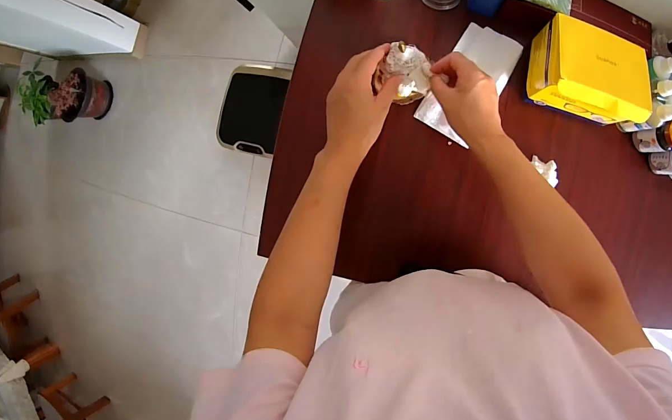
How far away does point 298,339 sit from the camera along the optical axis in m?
0.314

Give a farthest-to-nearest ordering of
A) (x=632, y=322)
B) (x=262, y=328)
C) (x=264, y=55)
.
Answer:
(x=264, y=55) > (x=262, y=328) > (x=632, y=322)

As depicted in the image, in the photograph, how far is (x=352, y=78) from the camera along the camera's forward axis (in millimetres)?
366

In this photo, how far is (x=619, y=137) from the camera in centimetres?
40.3

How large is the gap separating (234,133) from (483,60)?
673mm

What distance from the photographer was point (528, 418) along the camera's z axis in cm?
15.7

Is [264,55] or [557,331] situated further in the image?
[264,55]

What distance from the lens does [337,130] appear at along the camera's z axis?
37.1 centimetres

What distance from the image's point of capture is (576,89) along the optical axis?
305 millimetres

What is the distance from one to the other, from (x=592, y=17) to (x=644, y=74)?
0.121 m

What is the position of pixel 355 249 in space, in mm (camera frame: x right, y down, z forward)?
(28, 57, 499)

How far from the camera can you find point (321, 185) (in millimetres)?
359

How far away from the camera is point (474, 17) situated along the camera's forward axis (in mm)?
433

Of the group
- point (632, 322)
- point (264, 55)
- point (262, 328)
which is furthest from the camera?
point (264, 55)

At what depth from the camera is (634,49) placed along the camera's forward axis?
28.7cm

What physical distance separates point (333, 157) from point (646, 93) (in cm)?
39.9

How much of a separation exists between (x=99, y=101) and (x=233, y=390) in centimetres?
167.5

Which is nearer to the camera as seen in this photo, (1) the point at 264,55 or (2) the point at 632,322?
(2) the point at 632,322

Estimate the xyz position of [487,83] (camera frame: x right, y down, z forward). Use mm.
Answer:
(163, -140, 339)

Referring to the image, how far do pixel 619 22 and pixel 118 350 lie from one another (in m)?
2.338

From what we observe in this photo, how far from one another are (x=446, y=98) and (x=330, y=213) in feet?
0.586

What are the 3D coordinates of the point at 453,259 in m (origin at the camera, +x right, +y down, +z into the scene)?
(0.167, 0.071, 0.476)
